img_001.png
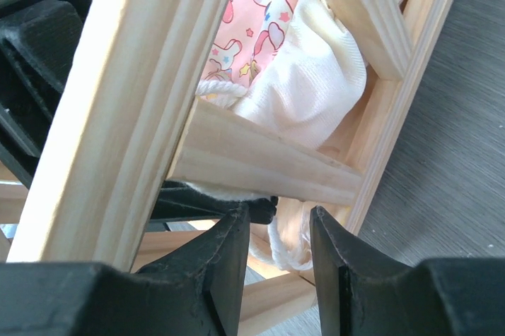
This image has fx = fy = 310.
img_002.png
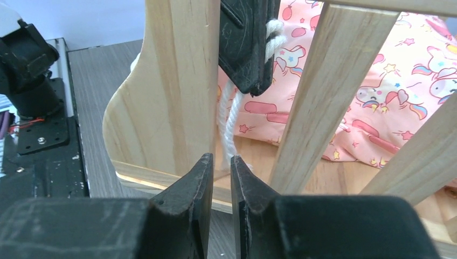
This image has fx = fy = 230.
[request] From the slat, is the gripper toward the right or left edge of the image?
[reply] left
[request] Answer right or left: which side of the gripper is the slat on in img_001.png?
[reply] left
